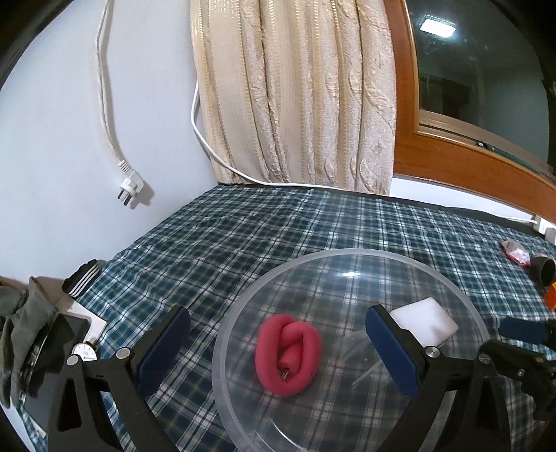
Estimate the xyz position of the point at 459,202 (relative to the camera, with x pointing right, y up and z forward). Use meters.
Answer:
(0.439, 0.103, 0.377)

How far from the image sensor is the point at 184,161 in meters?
0.42

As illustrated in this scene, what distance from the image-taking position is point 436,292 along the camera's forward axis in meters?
0.17

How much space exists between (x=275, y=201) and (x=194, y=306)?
281 millimetres

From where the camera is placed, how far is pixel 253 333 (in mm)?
179

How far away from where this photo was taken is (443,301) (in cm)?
16.1

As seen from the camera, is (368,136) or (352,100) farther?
(368,136)

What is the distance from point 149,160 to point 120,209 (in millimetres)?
112

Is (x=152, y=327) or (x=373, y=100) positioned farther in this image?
(x=373, y=100)

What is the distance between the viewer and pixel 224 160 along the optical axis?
0.49 meters

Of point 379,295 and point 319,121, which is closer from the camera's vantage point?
point 379,295

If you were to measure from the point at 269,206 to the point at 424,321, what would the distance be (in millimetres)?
334

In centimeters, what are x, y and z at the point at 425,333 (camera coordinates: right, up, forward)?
(11.2, -6.8, 12.6)

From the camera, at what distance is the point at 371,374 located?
13.5cm

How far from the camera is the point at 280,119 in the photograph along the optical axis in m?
0.39

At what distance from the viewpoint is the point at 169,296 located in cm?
21.4

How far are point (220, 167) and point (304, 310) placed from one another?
43.3 centimetres

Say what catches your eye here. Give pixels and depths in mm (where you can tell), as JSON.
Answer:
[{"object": "white rectangular sponge", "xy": [426, 322], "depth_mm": 134}, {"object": "clear round tray", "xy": [462, 296]}, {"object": "plaid-covered desk", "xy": [243, 236], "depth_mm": 316}, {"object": "coiled red foam roller", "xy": [288, 355], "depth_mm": 137}]
